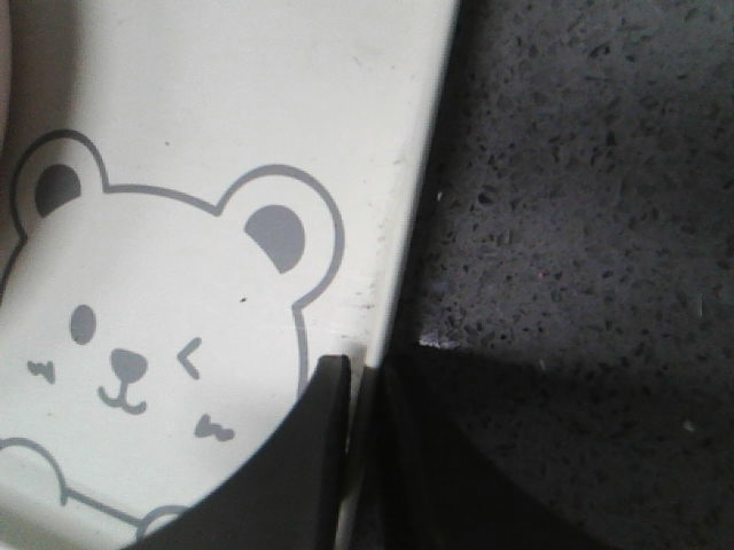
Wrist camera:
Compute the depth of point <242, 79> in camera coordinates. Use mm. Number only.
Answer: 136
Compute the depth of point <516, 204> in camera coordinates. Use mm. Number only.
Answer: 114
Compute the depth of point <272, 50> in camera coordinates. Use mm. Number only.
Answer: 133
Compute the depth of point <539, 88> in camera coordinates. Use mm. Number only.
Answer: 112
